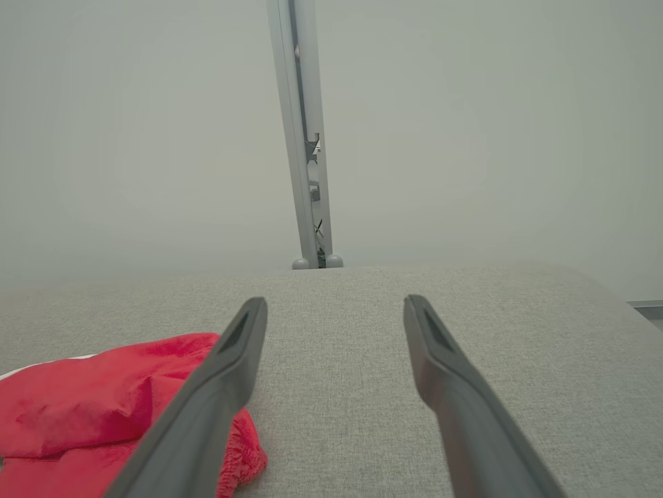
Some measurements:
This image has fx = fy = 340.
Out of the spot at (392,305) and the cloth at (120,397), which one is the farther away?
The spot at (392,305).

What depth does the camera see the spot at (451,200) at? Roughly is fine.
72 centimetres.

the depth at the spot at (264,245)? Roughly is fine.
77 centimetres.

how far away is the spot at (43,436) from the camera in this shot
Roughly is fine.
20 centimetres.

In terms of depth, which comes first from the camera: the spot at (382,51) or the spot at (129,439)?
The spot at (129,439).

